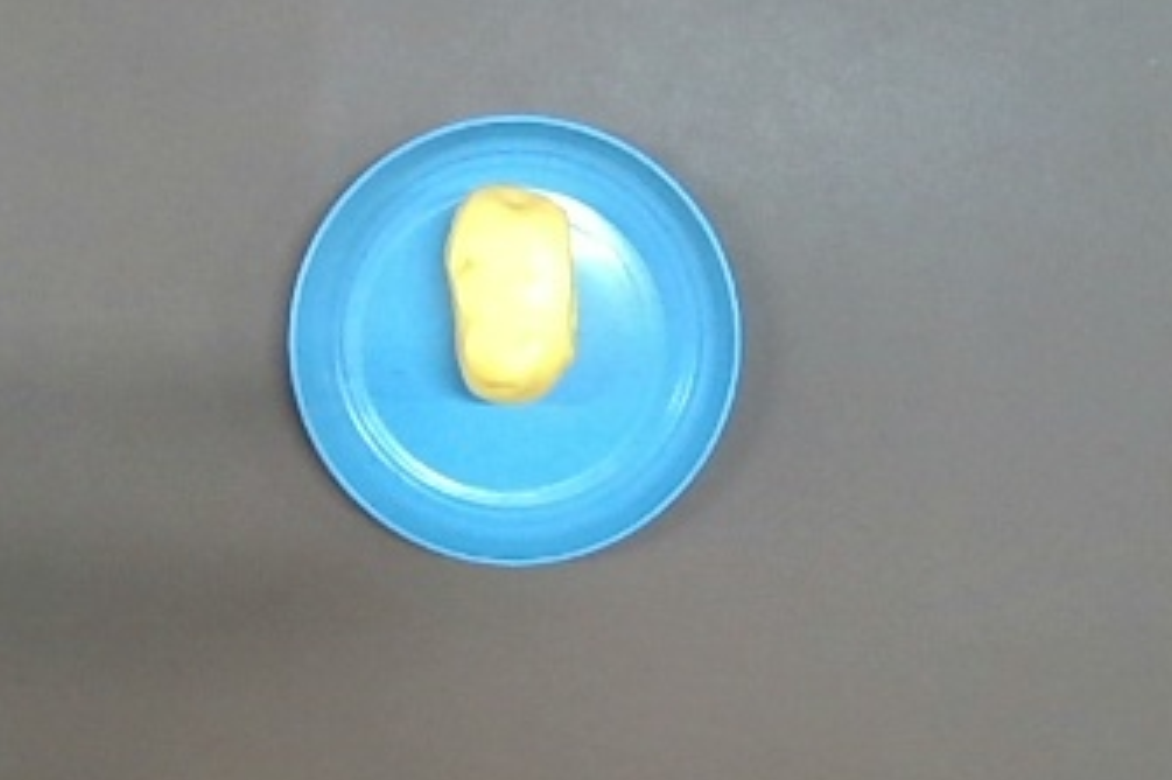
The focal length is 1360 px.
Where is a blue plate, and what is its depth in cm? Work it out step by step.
Location: (558, 477)
Edges: (292, 341), (739, 341)
Span in pixels = 739 - 292 = 447 px
True span ≈ 19.5 cm
Depth = focal length × true span / span in pixels = 1360 × 19.5 / 447 = 59.3 cm
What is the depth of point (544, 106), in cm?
59.5
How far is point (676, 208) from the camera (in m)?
0.58
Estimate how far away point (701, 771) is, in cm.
63.6
